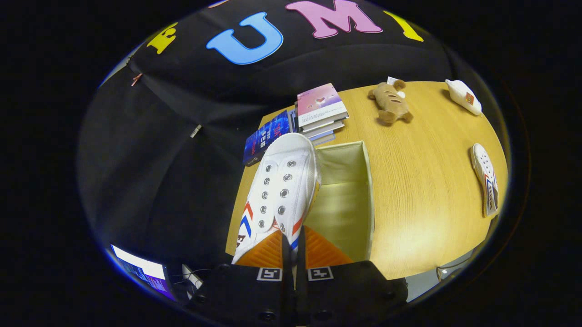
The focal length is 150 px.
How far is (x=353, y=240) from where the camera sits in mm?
288

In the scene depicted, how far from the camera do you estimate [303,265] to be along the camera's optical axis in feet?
0.257

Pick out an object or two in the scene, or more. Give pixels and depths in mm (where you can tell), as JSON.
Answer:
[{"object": "wooden table", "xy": [422, 190]}, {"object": "white shoe", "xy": [279, 190], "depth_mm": 151}, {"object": "open storage box", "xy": [369, 190]}]

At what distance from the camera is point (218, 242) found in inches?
30.07

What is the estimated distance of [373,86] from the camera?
20.61 inches

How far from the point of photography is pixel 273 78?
61.5 centimetres

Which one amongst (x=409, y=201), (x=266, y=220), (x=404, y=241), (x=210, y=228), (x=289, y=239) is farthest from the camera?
(x=210, y=228)

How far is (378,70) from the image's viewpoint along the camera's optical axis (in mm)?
469

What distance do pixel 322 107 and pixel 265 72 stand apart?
416mm

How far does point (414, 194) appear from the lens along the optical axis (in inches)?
10.50

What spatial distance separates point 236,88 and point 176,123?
0.457 metres

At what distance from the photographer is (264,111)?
0.845 m

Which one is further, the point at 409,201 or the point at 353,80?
the point at 353,80

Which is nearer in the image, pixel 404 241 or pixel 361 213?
pixel 404 241

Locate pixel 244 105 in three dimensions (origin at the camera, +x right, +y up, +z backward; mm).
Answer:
(-305, 446, -797)

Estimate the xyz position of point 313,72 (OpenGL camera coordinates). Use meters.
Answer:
(0.086, 0.528, -0.566)

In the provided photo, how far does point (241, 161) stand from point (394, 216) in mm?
1052

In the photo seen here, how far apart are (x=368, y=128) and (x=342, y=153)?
26.3 centimetres
